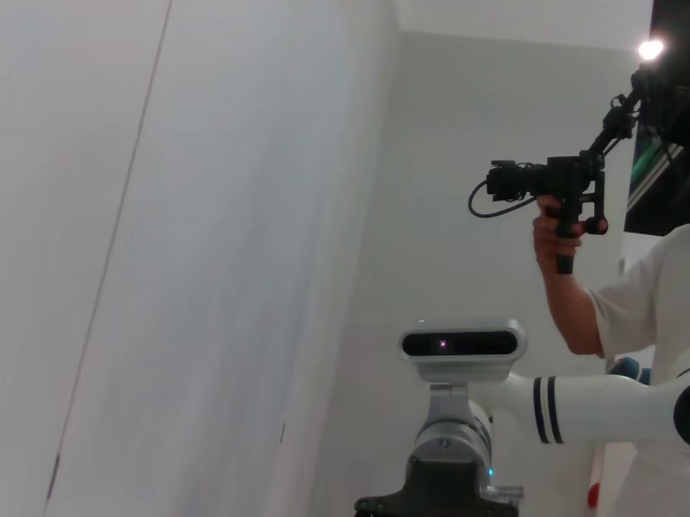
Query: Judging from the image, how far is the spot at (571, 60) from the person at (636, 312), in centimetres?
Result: around 81.2 centimetres
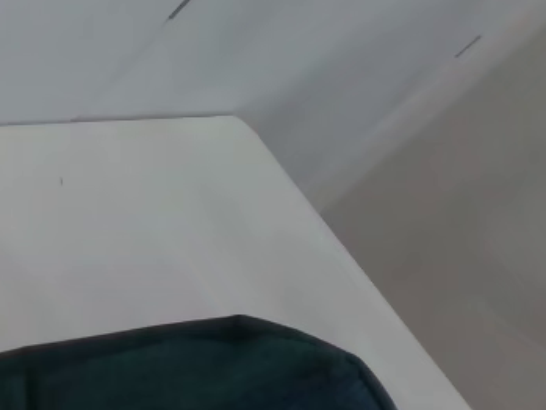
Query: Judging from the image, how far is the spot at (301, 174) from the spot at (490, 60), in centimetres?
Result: around 34.8 centimetres
